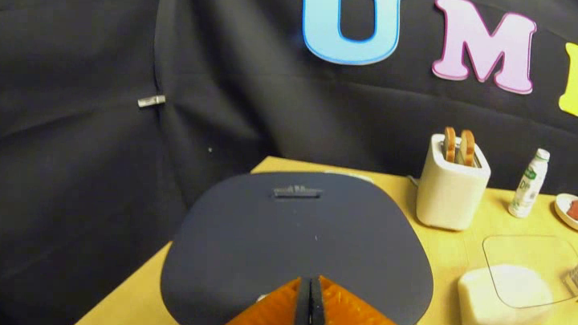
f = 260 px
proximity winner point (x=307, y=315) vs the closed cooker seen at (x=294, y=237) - Point (x=307, y=315)
